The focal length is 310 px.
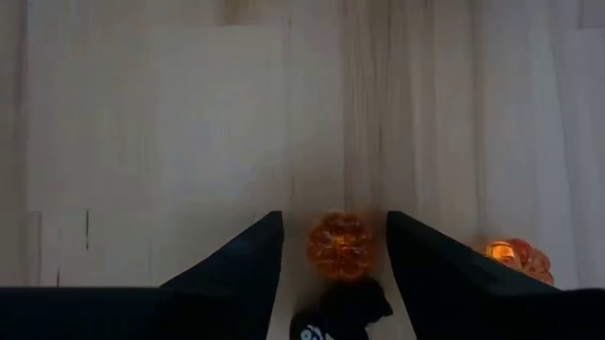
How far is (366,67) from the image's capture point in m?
0.107

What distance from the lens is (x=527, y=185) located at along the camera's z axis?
109mm

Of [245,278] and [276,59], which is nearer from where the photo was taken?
[245,278]

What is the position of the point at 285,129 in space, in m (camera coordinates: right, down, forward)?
(-0.007, -0.014, 0.105)

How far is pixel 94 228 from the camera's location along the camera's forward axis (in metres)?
0.101

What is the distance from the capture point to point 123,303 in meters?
0.036

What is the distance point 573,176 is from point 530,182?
16 millimetres

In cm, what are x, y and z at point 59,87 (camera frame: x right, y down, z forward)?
(-8.2, -2.8, 10.2)

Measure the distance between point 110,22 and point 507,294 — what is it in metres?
0.134

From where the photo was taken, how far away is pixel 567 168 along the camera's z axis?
11.0 centimetres

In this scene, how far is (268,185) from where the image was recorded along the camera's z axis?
10.5 centimetres

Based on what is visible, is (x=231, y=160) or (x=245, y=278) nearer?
(x=245, y=278)

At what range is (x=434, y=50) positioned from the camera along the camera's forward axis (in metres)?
0.109

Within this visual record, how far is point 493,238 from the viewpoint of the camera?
0.108 metres

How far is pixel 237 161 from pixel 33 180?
67 millimetres

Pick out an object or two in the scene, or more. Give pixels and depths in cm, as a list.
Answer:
- orange pumpkin trinket [341,246]: 9.9 cm

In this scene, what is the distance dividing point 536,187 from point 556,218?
0.013 metres
